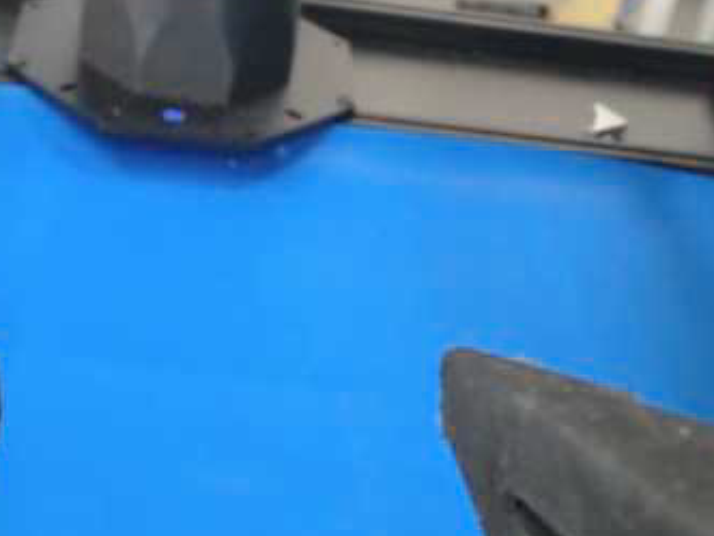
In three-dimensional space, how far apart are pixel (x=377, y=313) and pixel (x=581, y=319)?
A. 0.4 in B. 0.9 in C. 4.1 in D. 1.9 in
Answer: C
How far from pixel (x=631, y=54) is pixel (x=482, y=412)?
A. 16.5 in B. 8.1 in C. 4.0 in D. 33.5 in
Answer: D
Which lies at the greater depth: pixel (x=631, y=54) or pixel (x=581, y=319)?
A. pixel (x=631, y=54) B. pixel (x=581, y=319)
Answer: A
